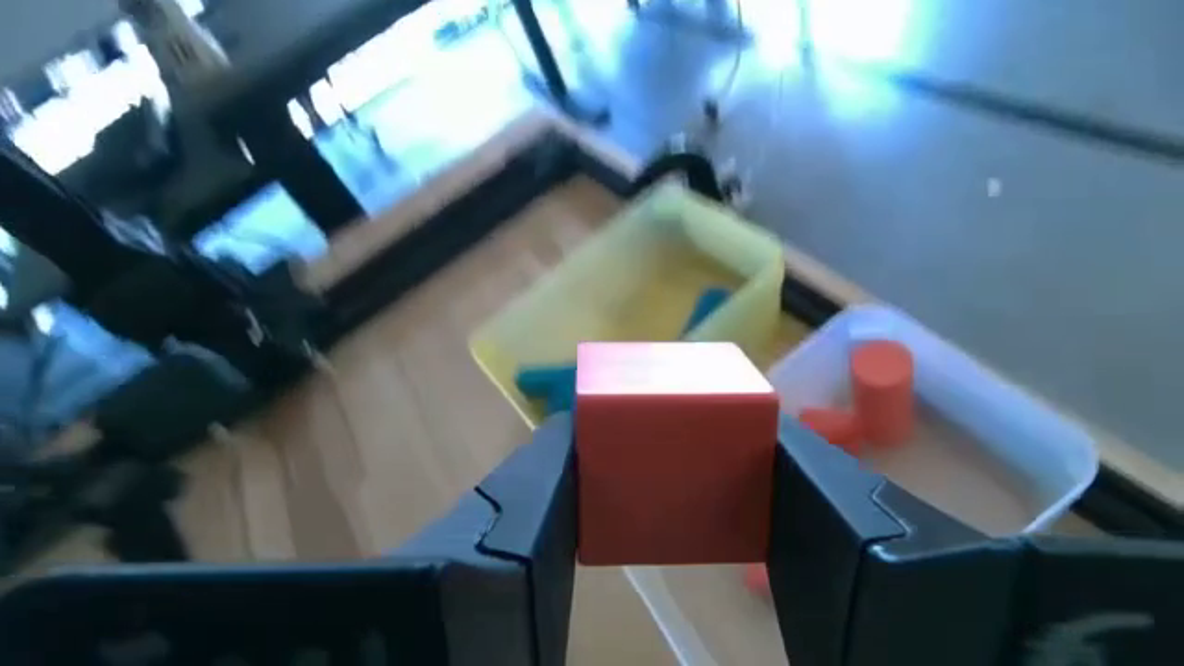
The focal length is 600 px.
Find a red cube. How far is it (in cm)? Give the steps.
Location: (674, 450)
Endpoints: (578, 454), (774, 454)
Size in pixels = 774 − 578 = 196 px
Physical size ≈ 2.9 cm
Depth = focal length × physical size ÷ size in pixels = 600 × 2.9 ÷ 196 = 8.9 cm
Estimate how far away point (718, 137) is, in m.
2.073
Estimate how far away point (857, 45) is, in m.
2.164
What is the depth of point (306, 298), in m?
0.571
